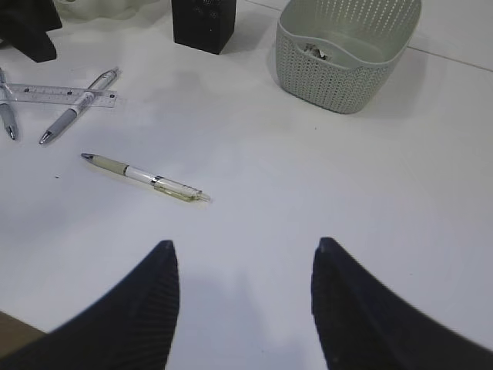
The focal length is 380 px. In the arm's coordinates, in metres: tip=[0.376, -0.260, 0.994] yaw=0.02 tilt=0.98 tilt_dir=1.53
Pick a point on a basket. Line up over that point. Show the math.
Basket: at (340, 61)
Where the gripper would land: (216, 345)
Offset right in the image ~ 0.135 m
Offset up in the image ~ 0.292 m
Image right, in the arm's axes = (cos(yaw), sin(yaw)) = (cos(0.02), sin(0.02)) = (1.000, 0.020)
Image up, in the arm's axes = (-sin(yaw), cos(yaw)) = (-0.020, 1.000)
Move = offset right * image right + offset up * image up = 0.135 * (1.000, 0.020) + 0.292 * (-0.020, 1.000) = (0.129, 0.295) m
New position = tip + move = (0.376, -0.260) + (0.129, 0.295) = (0.505, 0.035) m
Length of the move = sqrt(0.129**2 + 0.295**2) = 0.322 m
Lined up before moving (within 0.02 m)? 0.322 >= 0.02, so no
